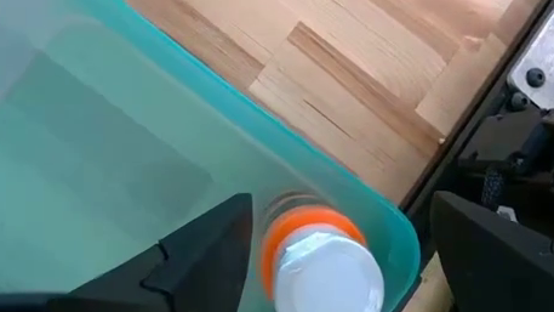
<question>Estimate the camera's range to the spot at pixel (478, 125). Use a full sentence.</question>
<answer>In camera coordinates, the spot at pixel (478, 125) has a depth of 18.1 centimeters.</answer>
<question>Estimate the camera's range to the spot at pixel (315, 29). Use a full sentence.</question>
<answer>In camera coordinates, the spot at pixel (315, 29) has a depth of 19.6 centimeters.</answer>
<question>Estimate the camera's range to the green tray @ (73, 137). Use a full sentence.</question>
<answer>In camera coordinates, the green tray @ (73, 137) has a depth of 19.1 centimeters.</answer>
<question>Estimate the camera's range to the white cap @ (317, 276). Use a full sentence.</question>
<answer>In camera coordinates, the white cap @ (317, 276) has a depth of 9.3 centimeters.</answer>
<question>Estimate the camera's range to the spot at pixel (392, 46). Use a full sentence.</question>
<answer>In camera coordinates, the spot at pixel (392, 46) has a depth of 19.9 centimeters.</answer>
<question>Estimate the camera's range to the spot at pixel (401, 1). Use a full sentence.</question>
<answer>In camera coordinates, the spot at pixel (401, 1) has a depth of 19.9 centimeters.</answer>
